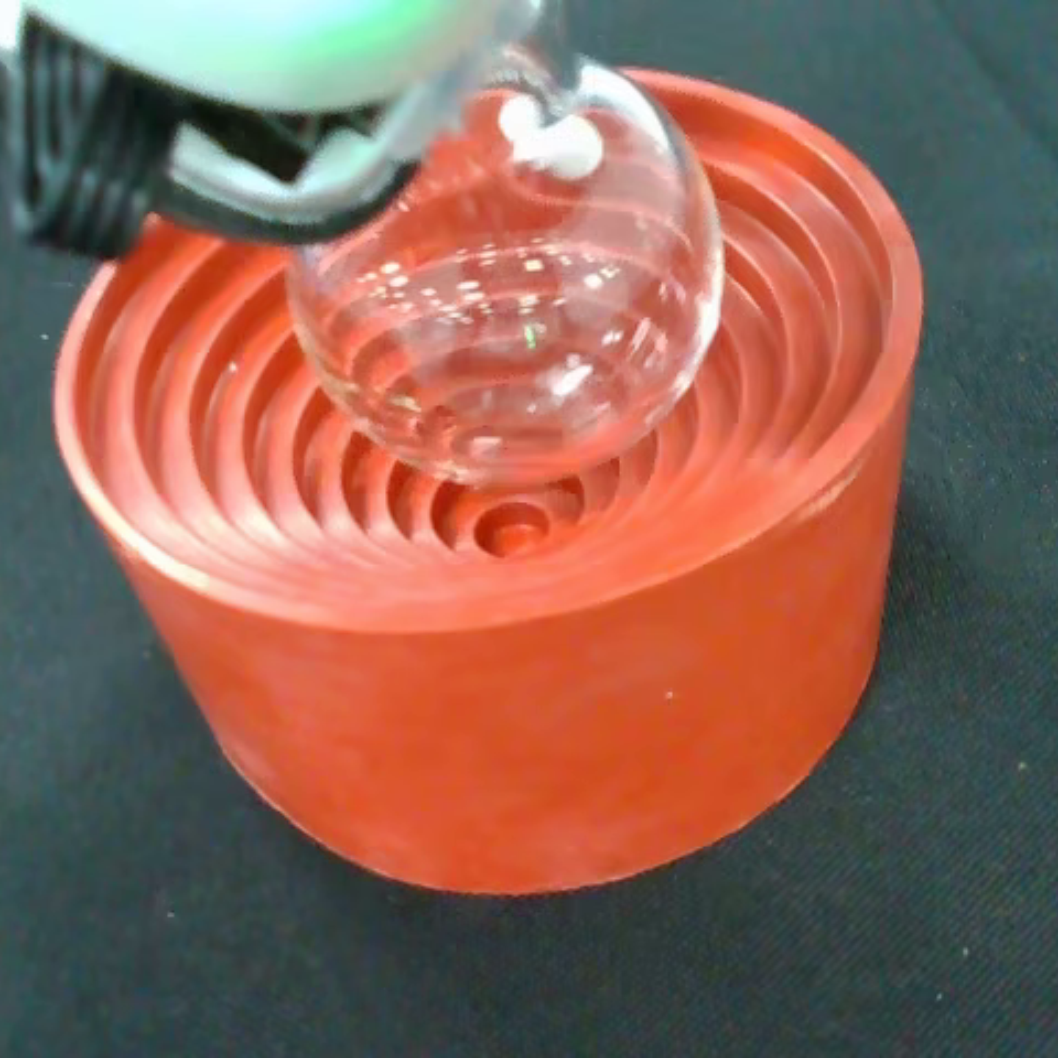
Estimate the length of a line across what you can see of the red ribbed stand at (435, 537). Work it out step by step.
Physical span ≈ 8.1 cm
Opposite edges: (159, 631), (911, 378)
Span in pixels = √((911 - 159)² + (631 - 378)²) = 793 px
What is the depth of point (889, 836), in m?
0.153
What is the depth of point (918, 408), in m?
0.197
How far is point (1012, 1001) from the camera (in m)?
0.139
